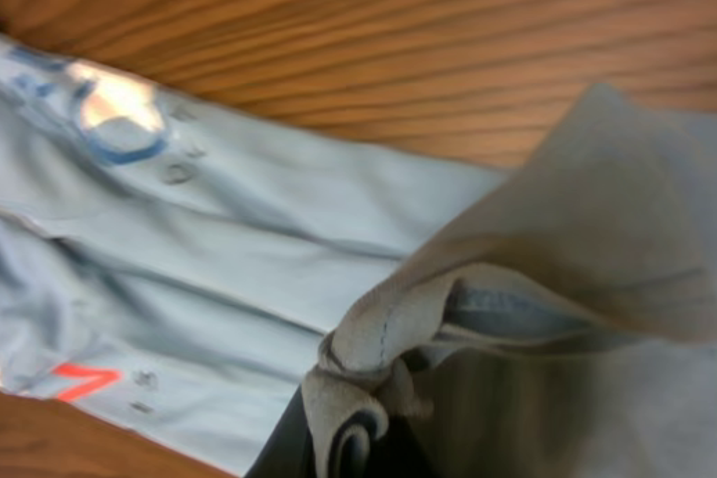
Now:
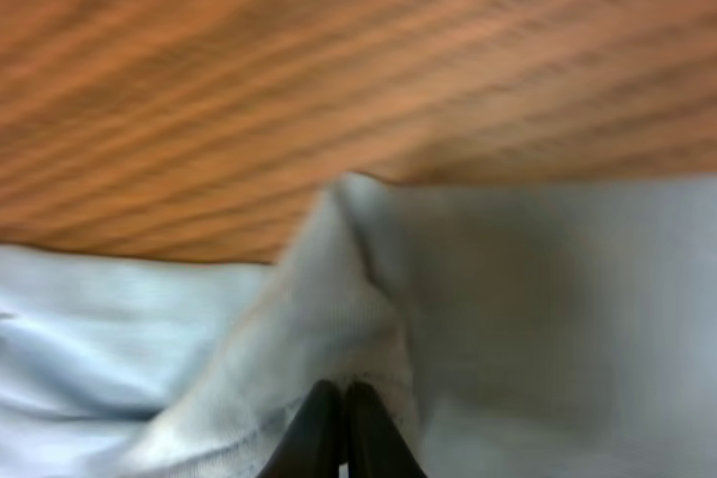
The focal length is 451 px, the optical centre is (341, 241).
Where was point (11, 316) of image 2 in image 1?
[203, 154]
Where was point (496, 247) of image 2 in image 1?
[562, 160]
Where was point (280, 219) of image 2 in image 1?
[410, 118]
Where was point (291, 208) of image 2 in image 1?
[420, 111]
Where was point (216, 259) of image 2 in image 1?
[357, 139]
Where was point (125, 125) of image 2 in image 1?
[313, 33]
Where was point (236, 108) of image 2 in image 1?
[397, 33]
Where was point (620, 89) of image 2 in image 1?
[687, 61]
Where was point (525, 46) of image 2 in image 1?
[622, 18]
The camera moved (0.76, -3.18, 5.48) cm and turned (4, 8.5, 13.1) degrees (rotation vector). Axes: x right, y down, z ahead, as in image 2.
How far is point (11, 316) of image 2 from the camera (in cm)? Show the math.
In image 1: (203, 154)
Lens distortion: small
Corrected for the turn = (203, 154) rotated by (-4, -8.5, -13.1) degrees = (114, 225)
Disparity in x = 114 - 11 = 103 px
Pixels from centre = 114 - 341 = -227 px
Depth = (focal length * move right - pixels from centre * move ahead) / disparity = (451 * 0.76 - (-227) * 5.48) / 103 = (342.76 - (-1243.96)) / 103 = 1586.72 / 103 = 15.4 cm
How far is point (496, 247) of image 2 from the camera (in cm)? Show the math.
In image 1: (562, 160)
Lens distortion: small
Corrected for the turn = (562, 160) rotated by (-4, -8.5, -13.1) degrees = (464, 158)
Disparity in y = 158 - 247 = -89 px
Pixels from centre = 158 - 241 = -83 px
Depth = (focal length * move down - pixels from centre * move ahead) / disparity = (451 * (-3.18) - (-83) * 5.48) / (-89) = (-1434.18 - (-454.84)) / (-89) = -979.34 / (-89) = 11.0 cm
